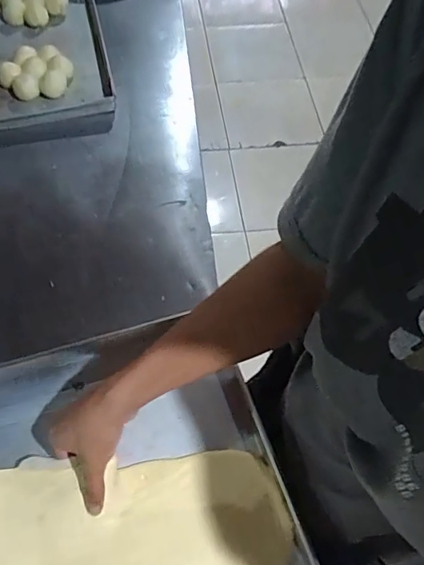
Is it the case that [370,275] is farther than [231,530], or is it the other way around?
[231,530]

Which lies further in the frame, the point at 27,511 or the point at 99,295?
the point at 99,295

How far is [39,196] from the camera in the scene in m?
0.675

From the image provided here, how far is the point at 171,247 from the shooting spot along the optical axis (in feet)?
2.184

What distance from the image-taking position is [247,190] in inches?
71.02

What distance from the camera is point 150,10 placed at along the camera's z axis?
94.3cm

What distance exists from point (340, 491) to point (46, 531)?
0.303m

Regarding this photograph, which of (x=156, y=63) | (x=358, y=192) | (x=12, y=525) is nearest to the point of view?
(x=358, y=192)

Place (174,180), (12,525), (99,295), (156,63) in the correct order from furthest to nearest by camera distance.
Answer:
(156,63)
(174,180)
(99,295)
(12,525)

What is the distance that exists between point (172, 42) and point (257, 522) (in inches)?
32.25

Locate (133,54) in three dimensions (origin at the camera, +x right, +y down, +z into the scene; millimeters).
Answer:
(-143, -403, 838)

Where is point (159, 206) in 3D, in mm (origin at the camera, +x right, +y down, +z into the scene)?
(-81, -112, 695)

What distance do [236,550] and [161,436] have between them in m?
0.141

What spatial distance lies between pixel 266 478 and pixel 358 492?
0.104 meters

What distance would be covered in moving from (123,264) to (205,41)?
180.0 cm

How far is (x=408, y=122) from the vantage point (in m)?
0.269

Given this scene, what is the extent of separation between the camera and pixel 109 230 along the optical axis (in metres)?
0.664

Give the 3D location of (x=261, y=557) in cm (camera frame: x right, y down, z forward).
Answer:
(4.8, 28.0, 46.9)

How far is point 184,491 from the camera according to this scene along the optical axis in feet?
1.628

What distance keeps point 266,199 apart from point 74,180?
117.5 centimetres

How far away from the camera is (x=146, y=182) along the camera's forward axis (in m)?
0.717

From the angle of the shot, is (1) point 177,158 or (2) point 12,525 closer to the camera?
(2) point 12,525

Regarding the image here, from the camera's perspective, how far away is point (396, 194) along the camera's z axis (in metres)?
0.291
